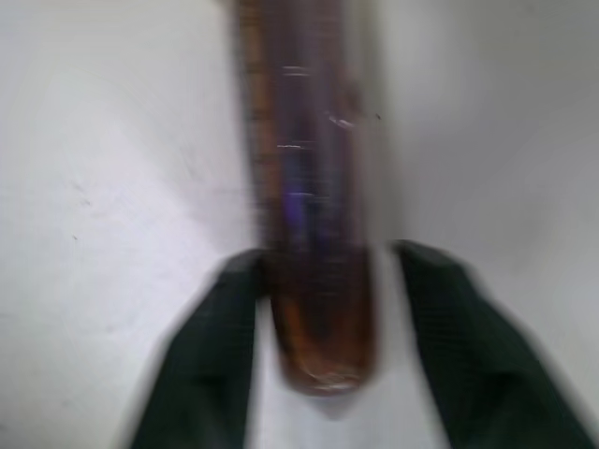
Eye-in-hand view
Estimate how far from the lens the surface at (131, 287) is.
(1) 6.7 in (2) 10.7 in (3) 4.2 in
3

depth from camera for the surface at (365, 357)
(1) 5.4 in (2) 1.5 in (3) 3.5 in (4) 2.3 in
3

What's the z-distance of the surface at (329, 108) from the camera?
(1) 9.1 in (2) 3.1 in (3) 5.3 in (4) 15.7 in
2

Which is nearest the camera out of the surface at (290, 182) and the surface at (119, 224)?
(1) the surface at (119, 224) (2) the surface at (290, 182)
2

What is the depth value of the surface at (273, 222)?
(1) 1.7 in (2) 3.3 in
2

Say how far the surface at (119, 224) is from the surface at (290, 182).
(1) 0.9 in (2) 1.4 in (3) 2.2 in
3

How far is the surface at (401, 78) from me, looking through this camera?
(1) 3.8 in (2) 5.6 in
1

